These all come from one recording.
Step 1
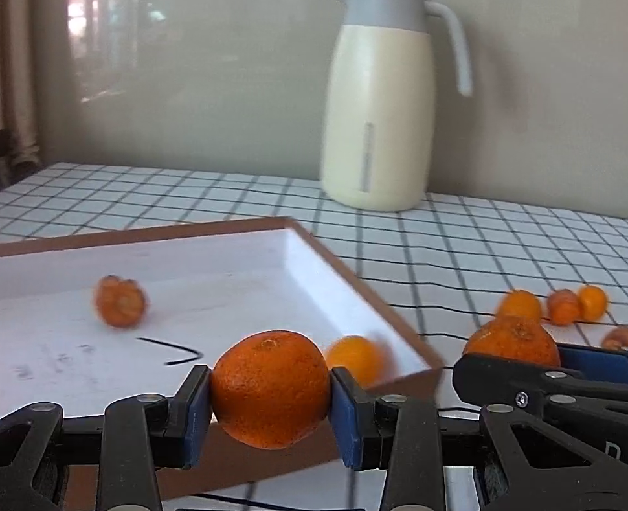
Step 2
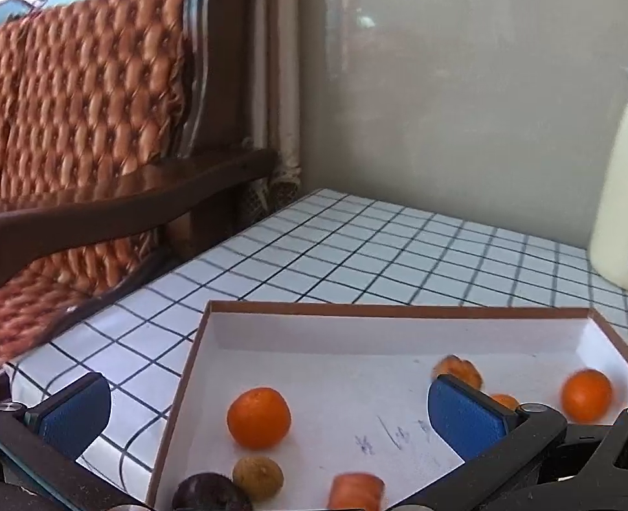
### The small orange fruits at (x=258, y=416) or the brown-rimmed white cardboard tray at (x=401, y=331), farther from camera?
brown-rimmed white cardboard tray

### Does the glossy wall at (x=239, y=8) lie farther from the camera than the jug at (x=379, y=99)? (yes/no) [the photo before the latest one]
Yes

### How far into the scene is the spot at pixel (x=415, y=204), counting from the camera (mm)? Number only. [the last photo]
766

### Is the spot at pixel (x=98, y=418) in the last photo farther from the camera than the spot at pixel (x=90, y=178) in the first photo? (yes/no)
No

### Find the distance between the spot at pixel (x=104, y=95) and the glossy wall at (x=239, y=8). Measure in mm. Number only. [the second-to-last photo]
256

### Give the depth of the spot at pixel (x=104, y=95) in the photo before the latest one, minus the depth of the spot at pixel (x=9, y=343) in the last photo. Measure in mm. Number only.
127

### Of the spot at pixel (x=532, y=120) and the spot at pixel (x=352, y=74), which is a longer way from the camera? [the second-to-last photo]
spot at pixel (x=532, y=120)

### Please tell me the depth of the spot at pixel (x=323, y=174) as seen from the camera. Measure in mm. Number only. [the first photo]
601

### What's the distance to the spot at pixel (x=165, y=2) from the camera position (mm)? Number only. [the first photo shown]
626

